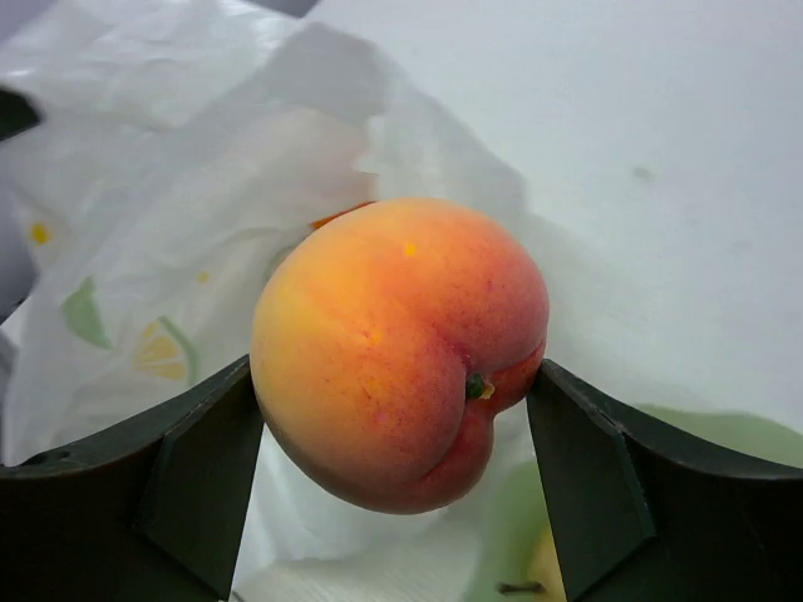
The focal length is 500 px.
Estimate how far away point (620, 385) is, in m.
0.33
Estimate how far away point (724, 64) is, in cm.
43.5
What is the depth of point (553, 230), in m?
0.40
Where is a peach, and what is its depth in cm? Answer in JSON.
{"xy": [399, 325], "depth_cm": 10.2}
